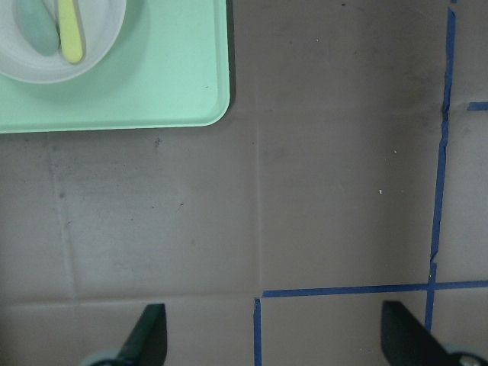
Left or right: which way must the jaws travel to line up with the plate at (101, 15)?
left
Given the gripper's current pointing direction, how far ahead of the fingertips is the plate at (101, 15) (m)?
0.253
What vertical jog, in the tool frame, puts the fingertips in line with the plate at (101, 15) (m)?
0.223 up
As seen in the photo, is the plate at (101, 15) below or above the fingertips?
above
